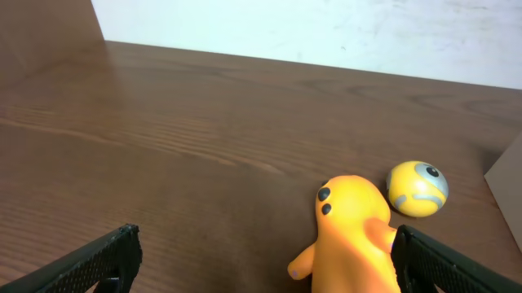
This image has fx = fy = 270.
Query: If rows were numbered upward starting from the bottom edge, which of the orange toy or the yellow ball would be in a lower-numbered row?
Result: the orange toy
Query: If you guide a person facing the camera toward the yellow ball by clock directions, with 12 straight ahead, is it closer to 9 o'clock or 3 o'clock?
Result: 9 o'clock
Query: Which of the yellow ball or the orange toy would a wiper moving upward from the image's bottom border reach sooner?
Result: the orange toy
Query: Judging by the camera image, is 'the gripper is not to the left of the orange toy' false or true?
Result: false
